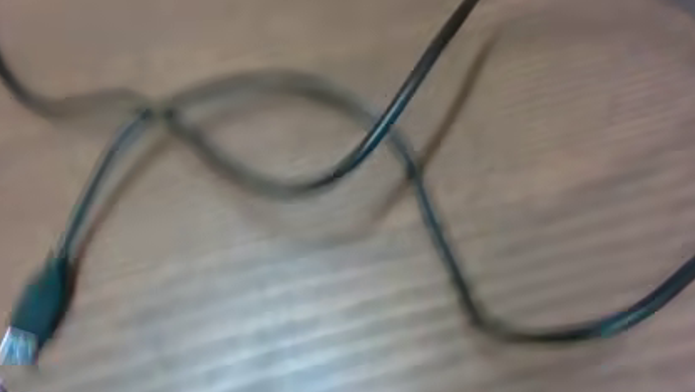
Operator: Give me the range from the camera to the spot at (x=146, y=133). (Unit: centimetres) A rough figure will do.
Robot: 26 cm
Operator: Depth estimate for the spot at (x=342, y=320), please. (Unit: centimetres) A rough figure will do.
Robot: 22 cm
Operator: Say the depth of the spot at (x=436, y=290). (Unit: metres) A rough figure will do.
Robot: 0.22 m
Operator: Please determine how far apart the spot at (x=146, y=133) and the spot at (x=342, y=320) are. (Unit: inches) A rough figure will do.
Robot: 5 in
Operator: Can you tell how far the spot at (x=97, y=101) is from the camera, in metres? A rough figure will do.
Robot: 0.27 m
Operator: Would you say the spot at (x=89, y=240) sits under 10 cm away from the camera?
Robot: no
